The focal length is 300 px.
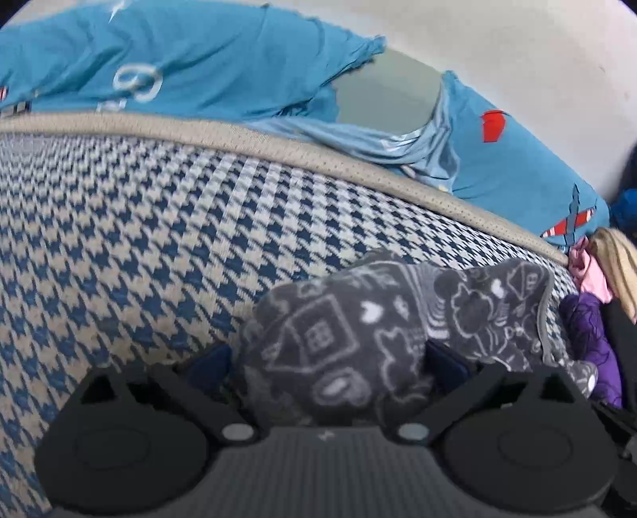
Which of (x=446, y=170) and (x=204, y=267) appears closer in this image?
(x=204, y=267)

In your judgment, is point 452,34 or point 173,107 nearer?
point 173,107

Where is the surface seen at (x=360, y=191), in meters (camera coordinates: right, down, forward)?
(0.039, -0.092, 0.321)

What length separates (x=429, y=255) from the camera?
11.35 inches

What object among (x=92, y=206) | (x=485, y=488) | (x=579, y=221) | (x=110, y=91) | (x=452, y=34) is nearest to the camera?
(x=485, y=488)

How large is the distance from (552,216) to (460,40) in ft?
1.169

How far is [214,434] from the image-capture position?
0.192 feet

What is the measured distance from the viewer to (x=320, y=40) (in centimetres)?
26.5

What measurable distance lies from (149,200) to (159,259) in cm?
6.6

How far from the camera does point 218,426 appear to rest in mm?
61

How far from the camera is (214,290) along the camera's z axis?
0.606ft

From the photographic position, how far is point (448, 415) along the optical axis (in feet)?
0.214

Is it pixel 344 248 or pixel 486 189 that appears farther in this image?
pixel 486 189

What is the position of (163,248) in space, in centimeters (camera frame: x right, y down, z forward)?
(-11.6, -1.8, 18.9)

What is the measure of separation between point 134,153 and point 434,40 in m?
0.428

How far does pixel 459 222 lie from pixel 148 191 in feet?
1.231

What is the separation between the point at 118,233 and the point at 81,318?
0.073 metres

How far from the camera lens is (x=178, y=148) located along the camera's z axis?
26.9 cm

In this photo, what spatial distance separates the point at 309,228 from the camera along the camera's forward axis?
251 millimetres

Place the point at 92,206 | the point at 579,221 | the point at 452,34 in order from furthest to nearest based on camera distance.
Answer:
the point at 579,221
the point at 452,34
the point at 92,206

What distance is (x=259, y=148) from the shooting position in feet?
0.971

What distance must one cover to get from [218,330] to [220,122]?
0.243 m

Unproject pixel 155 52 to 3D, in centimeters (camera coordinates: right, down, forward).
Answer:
(-20.0, -26.0, 23.2)
